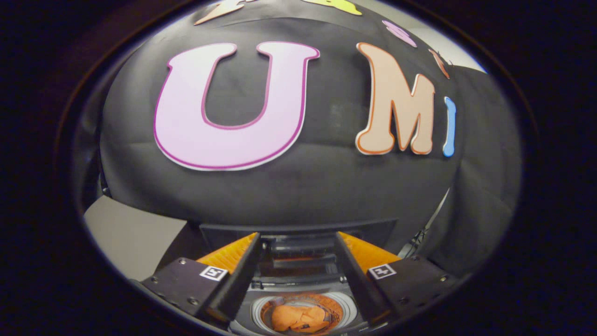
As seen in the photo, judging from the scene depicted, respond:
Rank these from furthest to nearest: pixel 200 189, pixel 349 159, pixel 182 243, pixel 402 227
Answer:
pixel 402 227 → pixel 349 159 → pixel 200 189 → pixel 182 243

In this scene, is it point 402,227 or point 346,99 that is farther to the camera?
point 402,227

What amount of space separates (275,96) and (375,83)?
189 millimetres

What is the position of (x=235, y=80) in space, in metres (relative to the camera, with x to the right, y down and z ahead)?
(-0.109, -0.175, 0.186)

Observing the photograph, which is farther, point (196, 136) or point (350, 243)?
point (196, 136)

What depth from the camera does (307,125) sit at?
0.236 m

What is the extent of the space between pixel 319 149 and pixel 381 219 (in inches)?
7.19

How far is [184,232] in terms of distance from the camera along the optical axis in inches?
6.77

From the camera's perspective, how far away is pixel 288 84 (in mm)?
207

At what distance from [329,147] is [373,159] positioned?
105mm

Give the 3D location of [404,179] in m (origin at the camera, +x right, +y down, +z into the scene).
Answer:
(0.275, 0.018, 0.347)

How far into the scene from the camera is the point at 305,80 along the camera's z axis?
211mm

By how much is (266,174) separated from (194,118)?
0.163m

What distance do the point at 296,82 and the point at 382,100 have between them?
16.6cm

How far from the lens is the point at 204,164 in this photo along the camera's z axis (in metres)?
0.207

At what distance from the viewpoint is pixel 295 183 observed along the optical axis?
259mm

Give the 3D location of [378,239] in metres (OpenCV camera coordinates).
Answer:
(0.149, 0.146, 0.247)

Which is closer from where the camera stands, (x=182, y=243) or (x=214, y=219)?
(x=182, y=243)

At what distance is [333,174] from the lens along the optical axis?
0.900 feet

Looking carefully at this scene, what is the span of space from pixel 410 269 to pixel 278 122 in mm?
249

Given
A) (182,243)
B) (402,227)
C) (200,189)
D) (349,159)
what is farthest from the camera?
(402,227)

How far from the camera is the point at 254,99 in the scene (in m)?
0.204

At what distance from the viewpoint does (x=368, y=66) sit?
0.708ft
